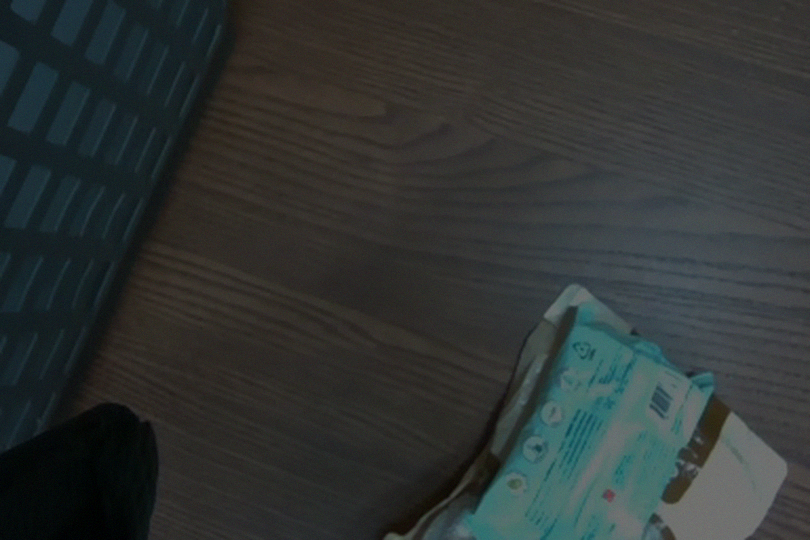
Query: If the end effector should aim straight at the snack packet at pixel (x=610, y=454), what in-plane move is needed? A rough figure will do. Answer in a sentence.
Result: In the plane at right angles to the fingers, the tool must move to align with the snack packet at pixel (x=610, y=454) by 67 millimeters right and 185 millimeters down.
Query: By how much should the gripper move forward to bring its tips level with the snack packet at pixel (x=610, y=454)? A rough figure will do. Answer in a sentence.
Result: Counting only the direction the gripper points, the snack packet at pixel (x=610, y=454) is ahead of the jaw tips by 176 millimeters.
